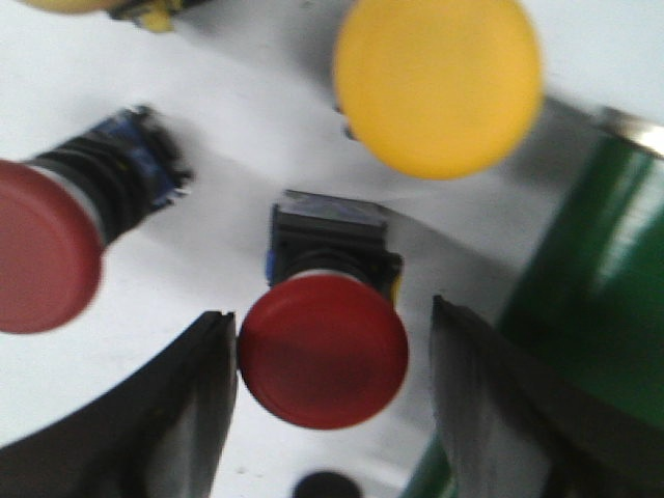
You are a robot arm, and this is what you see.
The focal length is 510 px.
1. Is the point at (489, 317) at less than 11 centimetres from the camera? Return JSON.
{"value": false}
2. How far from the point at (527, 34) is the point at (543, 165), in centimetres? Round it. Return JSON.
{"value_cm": 9}
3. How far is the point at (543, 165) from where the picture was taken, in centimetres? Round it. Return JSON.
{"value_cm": 18}
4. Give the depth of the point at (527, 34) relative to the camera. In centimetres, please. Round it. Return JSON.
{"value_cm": 9}
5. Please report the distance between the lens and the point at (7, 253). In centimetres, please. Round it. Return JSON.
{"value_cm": 10}
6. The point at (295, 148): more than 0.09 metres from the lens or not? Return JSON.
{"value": true}
